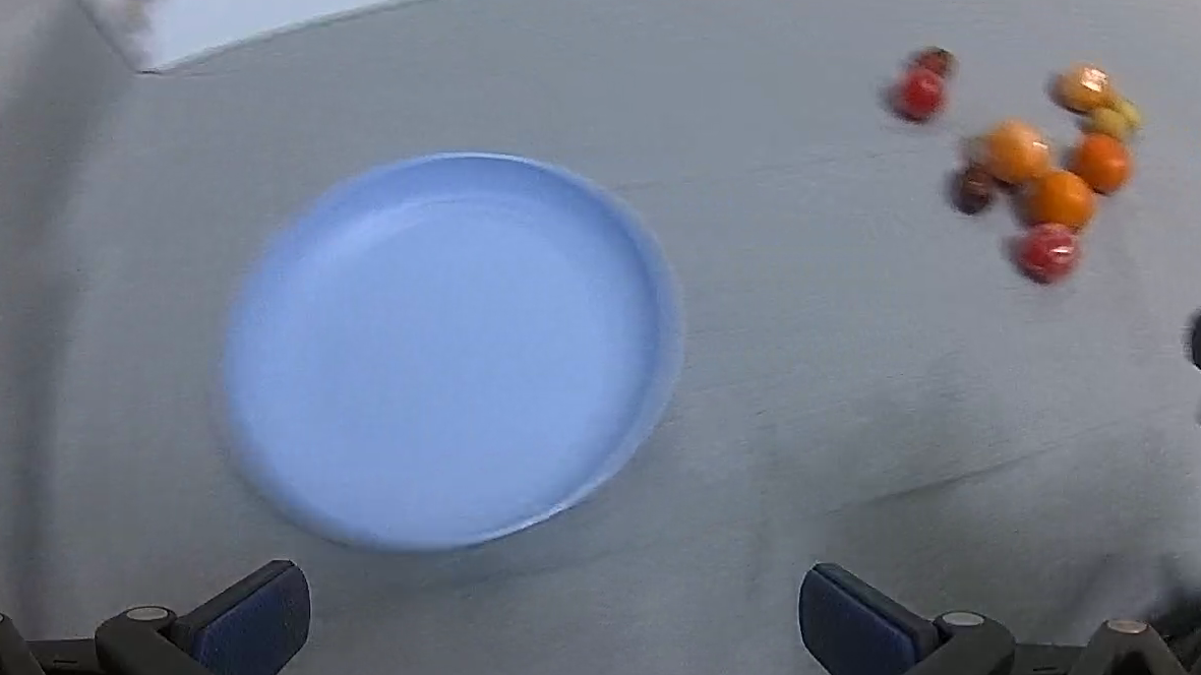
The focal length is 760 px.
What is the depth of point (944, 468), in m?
0.300
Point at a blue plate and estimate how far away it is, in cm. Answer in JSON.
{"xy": [455, 348], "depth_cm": 34.1}
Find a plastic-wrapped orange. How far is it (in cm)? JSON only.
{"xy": [1059, 196], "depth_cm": 33.7}
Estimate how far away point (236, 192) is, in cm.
40.5
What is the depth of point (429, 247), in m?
0.364
